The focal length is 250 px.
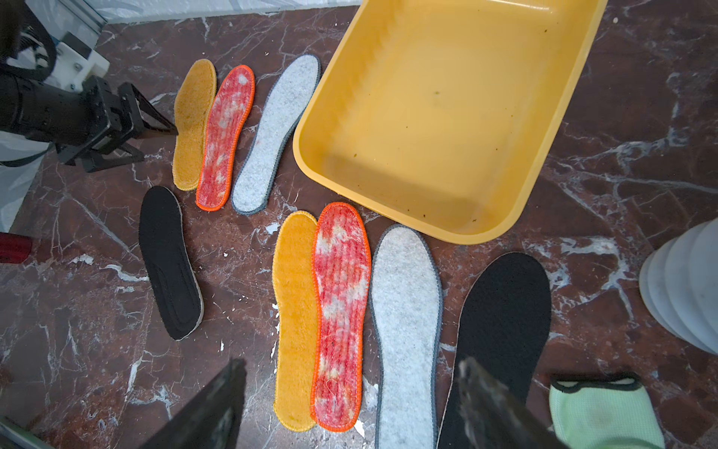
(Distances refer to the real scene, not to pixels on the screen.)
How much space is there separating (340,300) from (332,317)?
0.064 ft

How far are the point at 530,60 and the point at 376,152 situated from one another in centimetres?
22.2

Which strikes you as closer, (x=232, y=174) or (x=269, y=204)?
(x=269, y=204)

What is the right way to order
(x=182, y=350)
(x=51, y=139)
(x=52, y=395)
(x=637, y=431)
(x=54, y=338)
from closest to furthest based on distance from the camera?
1. (x=637, y=431)
2. (x=51, y=139)
3. (x=182, y=350)
4. (x=52, y=395)
5. (x=54, y=338)

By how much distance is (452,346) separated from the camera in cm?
27.4

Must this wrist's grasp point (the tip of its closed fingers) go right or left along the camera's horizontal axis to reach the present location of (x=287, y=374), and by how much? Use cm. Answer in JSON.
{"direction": "left", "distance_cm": 7.5}

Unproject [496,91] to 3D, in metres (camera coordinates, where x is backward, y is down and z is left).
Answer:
(-0.322, -0.159, -0.187)

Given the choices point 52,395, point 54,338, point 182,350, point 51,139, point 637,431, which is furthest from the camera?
point 54,338

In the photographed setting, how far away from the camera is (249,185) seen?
0.373m

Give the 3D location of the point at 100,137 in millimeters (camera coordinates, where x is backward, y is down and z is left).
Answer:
(-299, -98, 296)

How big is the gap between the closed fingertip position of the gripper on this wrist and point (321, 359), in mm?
216

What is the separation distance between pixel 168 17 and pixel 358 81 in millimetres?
495

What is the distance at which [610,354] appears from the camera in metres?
0.243

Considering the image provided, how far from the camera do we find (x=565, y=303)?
260 millimetres

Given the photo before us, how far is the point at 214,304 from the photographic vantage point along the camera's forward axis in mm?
347

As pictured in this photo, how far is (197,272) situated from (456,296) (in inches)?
13.77

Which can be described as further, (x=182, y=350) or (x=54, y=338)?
(x=54, y=338)

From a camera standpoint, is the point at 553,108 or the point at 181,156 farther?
the point at 181,156

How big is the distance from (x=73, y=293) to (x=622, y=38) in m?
0.846

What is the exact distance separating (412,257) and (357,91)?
22.9 cm

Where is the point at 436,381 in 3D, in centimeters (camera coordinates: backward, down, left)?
(-26.7, 15.4, -9.2)

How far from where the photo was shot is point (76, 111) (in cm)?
28.7

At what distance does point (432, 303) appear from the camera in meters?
0.281

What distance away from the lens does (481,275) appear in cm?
27.9

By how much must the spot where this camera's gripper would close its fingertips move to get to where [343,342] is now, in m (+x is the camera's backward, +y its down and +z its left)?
(-0.194, 0.074, 0.008)

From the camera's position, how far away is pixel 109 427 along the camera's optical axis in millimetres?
337

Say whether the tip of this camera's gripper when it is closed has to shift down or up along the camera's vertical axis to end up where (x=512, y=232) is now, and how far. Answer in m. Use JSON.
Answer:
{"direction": "up", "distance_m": 0.044}
